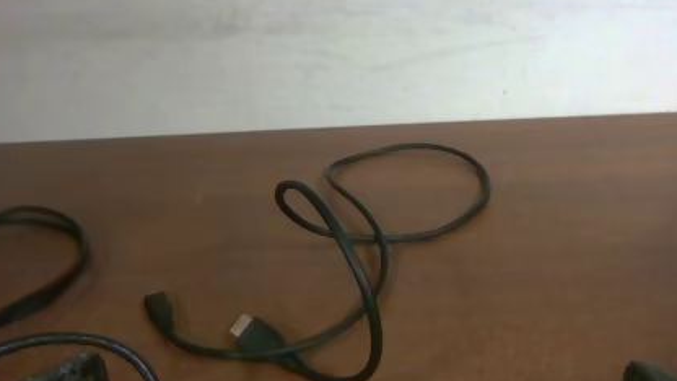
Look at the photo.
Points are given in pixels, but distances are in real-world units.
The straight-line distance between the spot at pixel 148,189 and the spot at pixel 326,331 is 27.6 cm.
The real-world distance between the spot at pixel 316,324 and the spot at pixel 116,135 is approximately 42.6 cm.
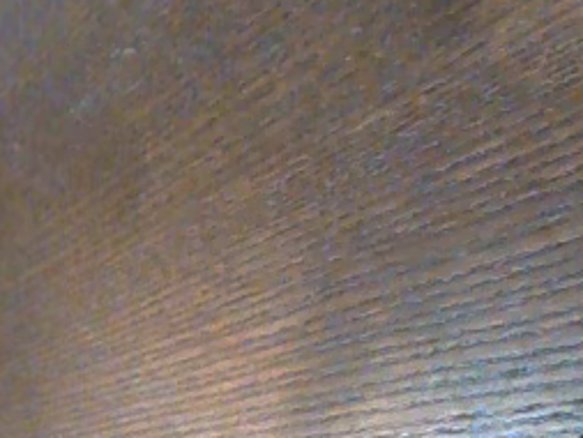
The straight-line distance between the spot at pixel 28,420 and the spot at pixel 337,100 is 14.2 cm.
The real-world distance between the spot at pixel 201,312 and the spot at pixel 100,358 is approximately 4.1 cm.
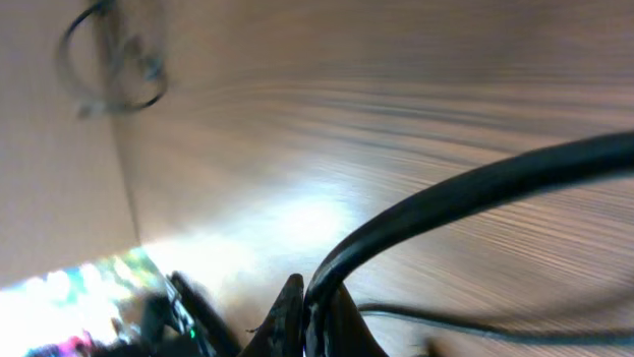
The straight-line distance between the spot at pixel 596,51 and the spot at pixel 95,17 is 95.4 cm.
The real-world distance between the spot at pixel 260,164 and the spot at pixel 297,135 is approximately 6.9 cm.
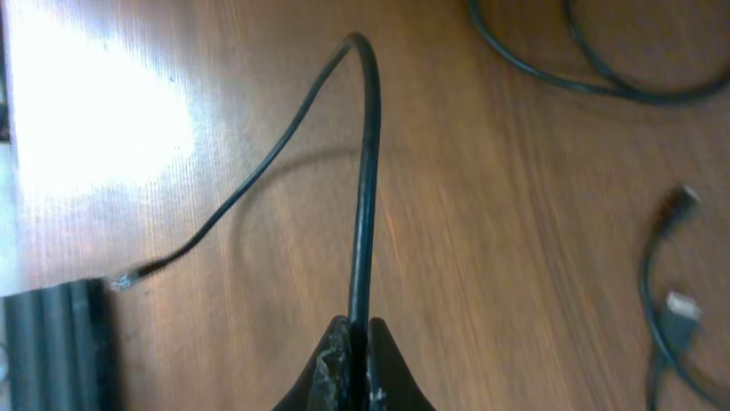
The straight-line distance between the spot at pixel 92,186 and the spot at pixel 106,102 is 7.1 cm.
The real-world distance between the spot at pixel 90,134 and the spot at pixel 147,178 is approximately 6.4 cm.
